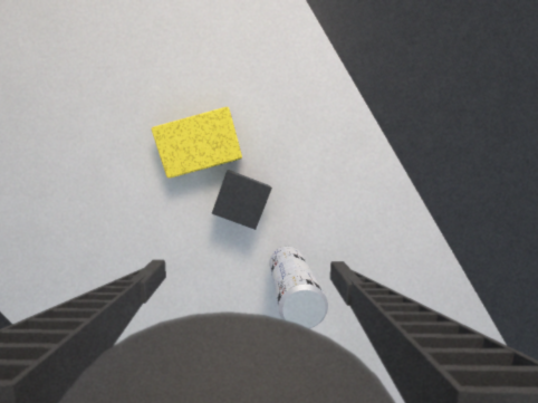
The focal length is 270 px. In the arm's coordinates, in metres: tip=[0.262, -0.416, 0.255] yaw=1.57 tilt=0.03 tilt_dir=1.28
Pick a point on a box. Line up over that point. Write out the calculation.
Box: pixel (241, 199)
Going straight down, the gripper lands at: (248, 205)
Gap right in the picture ≈ -0.009 m
Gap up in the picture ≈ 0.008 m
Picture right, in the arm's axes = (cos(yaw), sin(yaw)) = (cos(1.57), sin(1.57)) = (0.001, 1.000)
Picture up, in the arm's axes = (-sin(yaw), cos(yaw)) = (-1.000, 0.001)
Move = gap right × picture right + gap up × picture up = -0.009 × (0.001, 1.000) + 0.008 × (-1.000, 0.001) = (-0.008, -0.009) m
New position = tip + move = (0.262, -0.416) + (-0.008, -0.009) = (0.254, -0.425) m
Distance to move = √((-0.008)² + (-0.009)²) = 0.012 m
Lined up already (within 0.02 m)? 0.012 < 0.02, so yes
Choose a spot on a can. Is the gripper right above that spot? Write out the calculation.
Can: pixel (297, 288)
Going straight down, the gripper lands at: (248, 205)
Gap right in the picture ≈ 0.051 m
Gap up in the picture ≈ -0.072 m
Picture right, in the arm's axes = (cos(yaw), sin(yaw)) = (cos(1.57), sin(1.57)) = (0.001, 1.000)
Picture up, in the arm's axes = (-sin(yaw), cos(yaw)) = (-1.000, 0.001)
Move = gap right × picture right + gap up × picture up = 0.051 × (0.001, 1.000) + (-0.072) × (-1.000, 0.001) = (0.072, 0.051) m
New position = tip + move = (0.262, -0.416) + (0.072, 0.051) = (0.334, -0.365) m
Distance to move = √(0.072² + 0.051²) = 0.088 m
Lined up (within 0.02 m)? 0.088 ≥ 0.02, so no
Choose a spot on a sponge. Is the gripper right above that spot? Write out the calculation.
Sponge: pixel (197, 142)
Going straight down, the gripper lands at: (248, 205)
Gap right in the picture ≈ -0.067 m
Gap up in the picture ≈ 0.081 m
Picture right, in the arm's axes = (cos(yaw), sin(yaw)) = (cos(1.57), sin(1.57)) = (0.001, 1.000)
Picture up, in the arm's axes = (-sin(yaw), cos(yaw)) = (-1.000, 0.001)
Move = gap right × picture right + gap up × picture up = -0.067 × (0.001, 1.000) + 0.081 × (-1.000, 0.001) = (-0.081, -0.067) m
New position = tip + move = (0.262, -0.416) + (-0.081, -0.067) = (0.181, -0.483) m
Distance to move = √((-0.081)² + (-0.067)²) = 0.105 m
Lined up (within 0.02 m)? 0.105 ≥ 0.02, so no
